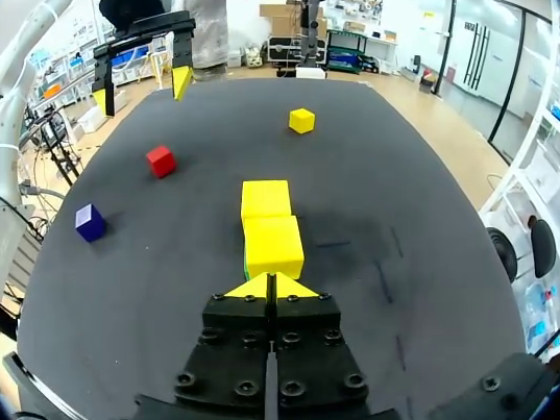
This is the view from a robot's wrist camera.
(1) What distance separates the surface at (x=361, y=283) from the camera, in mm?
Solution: 189 millimetres.
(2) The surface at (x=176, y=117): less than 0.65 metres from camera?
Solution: Yes.
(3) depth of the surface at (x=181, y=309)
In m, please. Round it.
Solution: 0.17 metres.
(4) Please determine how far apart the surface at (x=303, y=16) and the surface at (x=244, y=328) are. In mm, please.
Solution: 2592 millimetres.
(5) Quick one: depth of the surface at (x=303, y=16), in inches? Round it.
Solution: 64 inches.
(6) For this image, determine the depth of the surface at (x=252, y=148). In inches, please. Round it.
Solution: 13 inches.
